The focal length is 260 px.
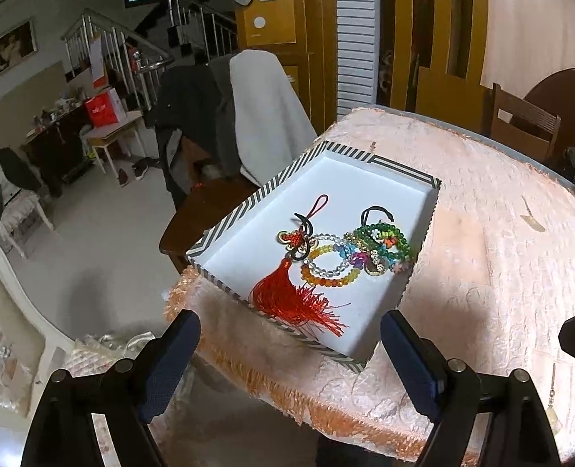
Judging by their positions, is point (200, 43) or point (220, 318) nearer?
point (220, 318)

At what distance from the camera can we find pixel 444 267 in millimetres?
286

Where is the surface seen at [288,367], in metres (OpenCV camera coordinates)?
(0.001, 0.130, 0.225)

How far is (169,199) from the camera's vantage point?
175.4 cm

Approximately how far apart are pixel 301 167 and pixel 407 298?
26.8 cm

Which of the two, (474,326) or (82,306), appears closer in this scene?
(474,326)

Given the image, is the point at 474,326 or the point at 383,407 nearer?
the point at 383,407

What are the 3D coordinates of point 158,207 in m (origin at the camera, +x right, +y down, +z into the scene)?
(-0.943, -0.199, 1.707)

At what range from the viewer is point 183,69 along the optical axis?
0.78 metres

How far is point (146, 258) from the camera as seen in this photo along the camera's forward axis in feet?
4.50

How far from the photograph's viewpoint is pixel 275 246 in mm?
325

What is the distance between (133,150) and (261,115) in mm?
2269

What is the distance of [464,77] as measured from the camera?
796 millimetres

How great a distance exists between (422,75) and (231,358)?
126.2 cm

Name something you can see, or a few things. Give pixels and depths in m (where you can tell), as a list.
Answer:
- red tassel charm (290,292): 0.274 m
- draped chair (265,117): 0.860 m
- orange fringe (290,388): 0.213 m
- striped box (391,165): 0.406 m
- green bead bracelet (386,240)

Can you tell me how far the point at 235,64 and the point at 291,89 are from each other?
244 mm

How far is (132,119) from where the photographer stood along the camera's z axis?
1907 millimetres

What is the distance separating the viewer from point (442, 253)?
30.1 cm
